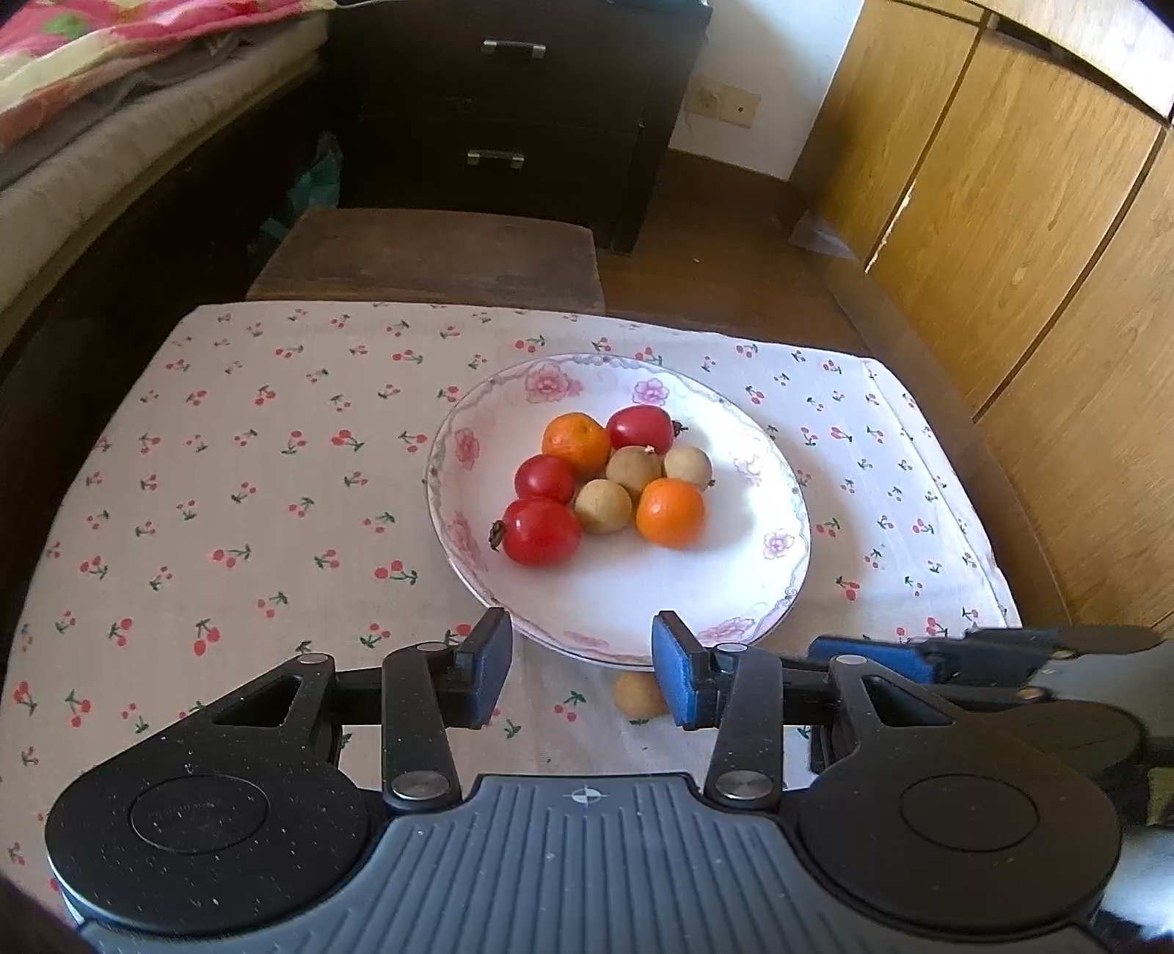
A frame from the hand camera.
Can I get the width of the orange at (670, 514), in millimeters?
32 millimeters
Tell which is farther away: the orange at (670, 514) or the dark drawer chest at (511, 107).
The dark drawer chest
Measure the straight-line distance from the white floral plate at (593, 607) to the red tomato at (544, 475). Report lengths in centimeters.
6.3 centimeters
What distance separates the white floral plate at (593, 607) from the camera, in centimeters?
23.7 centimeters
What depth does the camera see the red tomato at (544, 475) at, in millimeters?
248 millimeters
